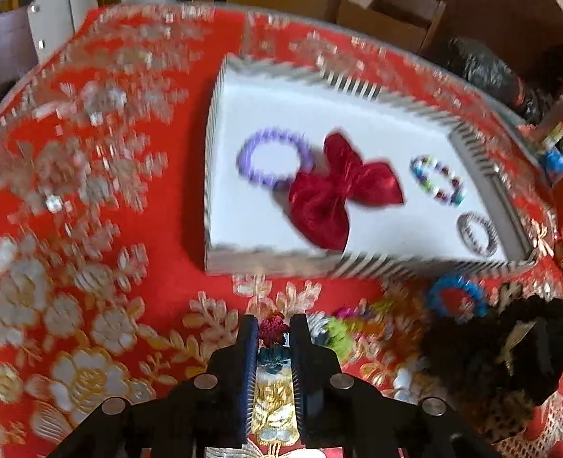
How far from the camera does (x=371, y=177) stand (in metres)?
0.238

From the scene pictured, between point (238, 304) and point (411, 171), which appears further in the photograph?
point (411, 171)

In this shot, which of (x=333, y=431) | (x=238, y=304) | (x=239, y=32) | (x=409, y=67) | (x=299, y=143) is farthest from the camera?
(x=409, y=67)

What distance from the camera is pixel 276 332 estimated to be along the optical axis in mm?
122

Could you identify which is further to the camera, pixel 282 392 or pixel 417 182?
pixel 417 182

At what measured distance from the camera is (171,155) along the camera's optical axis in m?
0.231

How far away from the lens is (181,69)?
1.012 ft

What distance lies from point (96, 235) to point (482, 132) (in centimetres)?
60.5

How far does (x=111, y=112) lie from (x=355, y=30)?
88.4cm

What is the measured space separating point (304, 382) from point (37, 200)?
0.231m

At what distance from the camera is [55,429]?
4.09 inches

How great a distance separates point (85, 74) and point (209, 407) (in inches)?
15.12

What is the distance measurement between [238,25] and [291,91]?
0.241m

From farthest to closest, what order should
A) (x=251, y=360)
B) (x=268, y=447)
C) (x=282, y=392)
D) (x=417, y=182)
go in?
(x=417, y=182)
(x=282, y=392)
(x=268, y=447)
(x=251, y=360)

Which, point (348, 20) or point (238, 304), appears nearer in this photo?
point (238, 304)

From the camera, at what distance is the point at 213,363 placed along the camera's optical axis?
0.292 feet

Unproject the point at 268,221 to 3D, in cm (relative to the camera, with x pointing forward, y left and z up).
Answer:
(21.4, 0.9, 0.6)

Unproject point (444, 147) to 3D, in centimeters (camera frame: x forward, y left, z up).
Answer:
(35.3, -21.9, 11.2)

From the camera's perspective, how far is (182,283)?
0.176 metres

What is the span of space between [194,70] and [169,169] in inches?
6.67

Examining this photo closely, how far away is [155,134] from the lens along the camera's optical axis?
240 millimetres

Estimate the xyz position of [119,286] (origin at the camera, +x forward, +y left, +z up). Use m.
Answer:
(0.163, 0.099, -0.034)

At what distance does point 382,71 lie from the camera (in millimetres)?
452
